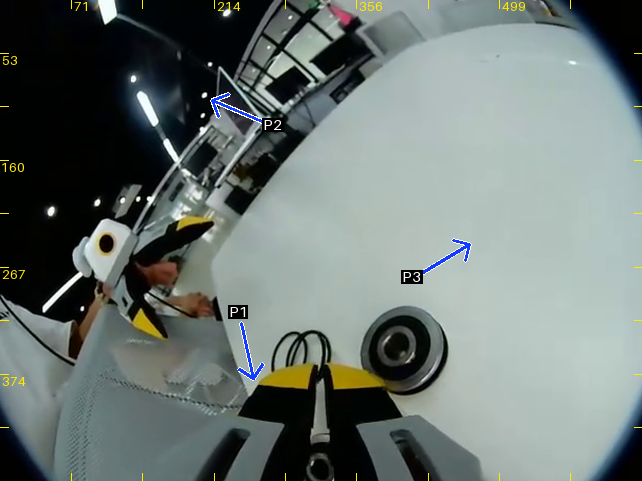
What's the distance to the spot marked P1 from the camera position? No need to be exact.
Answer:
about 166 millimetres
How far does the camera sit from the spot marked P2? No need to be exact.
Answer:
about 3830 millimetres
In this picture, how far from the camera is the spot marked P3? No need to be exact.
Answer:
about 111 millimetres
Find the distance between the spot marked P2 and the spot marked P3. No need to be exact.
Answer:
about 5475 millimetres
